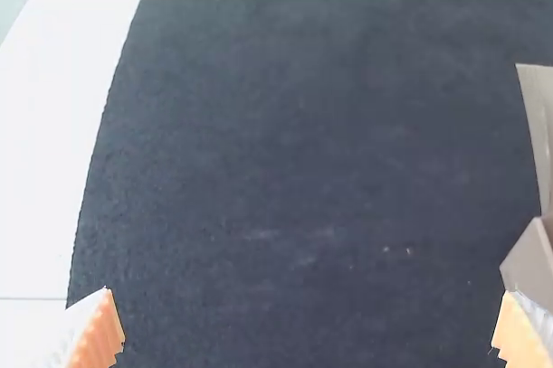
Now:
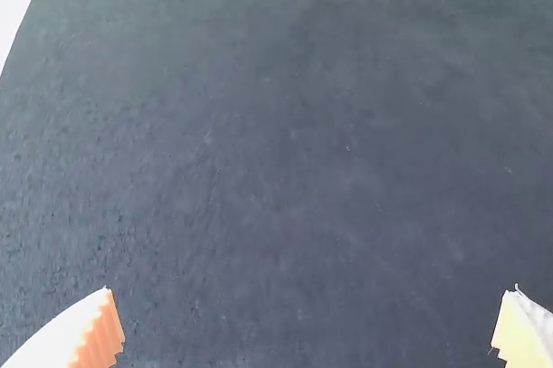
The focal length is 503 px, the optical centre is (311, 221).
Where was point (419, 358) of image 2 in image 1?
[443, 235]
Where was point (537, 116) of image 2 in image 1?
[517, 106]
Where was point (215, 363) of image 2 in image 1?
[310, 232]
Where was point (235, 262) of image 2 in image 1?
[323, 174]
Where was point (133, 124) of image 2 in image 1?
[245, 92]
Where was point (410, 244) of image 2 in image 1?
[434, 171]
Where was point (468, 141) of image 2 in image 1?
[470, 117]
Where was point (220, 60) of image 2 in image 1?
[304, 59]
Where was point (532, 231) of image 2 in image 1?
[513, 171]
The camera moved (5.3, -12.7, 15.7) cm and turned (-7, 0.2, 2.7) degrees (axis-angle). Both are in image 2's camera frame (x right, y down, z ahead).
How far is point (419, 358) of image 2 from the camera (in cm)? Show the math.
Match in image 1: (443, 235)
Lens distortion: too large to triangulate
Estimated depth ≈ 28.1 cm
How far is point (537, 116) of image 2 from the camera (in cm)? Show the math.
Match in image 1: (517, 106)
Lens distortion: too large to triangulate
Estimated depth ≈ 35.7 cm
